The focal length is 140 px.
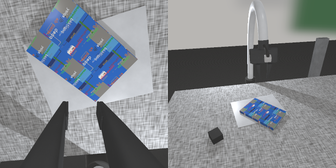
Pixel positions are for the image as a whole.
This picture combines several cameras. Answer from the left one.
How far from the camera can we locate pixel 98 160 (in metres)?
0.484

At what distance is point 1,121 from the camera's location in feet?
1.425

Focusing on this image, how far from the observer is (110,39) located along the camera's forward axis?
1.075ft

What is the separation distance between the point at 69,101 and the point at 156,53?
26.8cm

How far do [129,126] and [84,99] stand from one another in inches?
7.00

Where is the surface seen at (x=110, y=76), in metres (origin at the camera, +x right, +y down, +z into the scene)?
(0.069, -0.019, 0.364)

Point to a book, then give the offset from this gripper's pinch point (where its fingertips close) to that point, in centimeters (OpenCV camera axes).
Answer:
(80,50), offset (-0.7, -10.9, 18.1)

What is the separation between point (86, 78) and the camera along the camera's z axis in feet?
1.195

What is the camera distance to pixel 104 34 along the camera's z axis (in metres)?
0.322

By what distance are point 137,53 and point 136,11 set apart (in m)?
0.097

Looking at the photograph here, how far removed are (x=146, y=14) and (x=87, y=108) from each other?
28.7cm

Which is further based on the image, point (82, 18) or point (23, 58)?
point (23, 58)

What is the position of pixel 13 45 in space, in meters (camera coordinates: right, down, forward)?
(-0.184, -0.100, 0.342)

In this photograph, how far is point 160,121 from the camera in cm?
44.6

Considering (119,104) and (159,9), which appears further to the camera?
(119,104)

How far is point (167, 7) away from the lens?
322 millimetres

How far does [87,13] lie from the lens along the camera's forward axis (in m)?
0.320

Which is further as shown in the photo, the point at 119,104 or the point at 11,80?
the point at 119,104
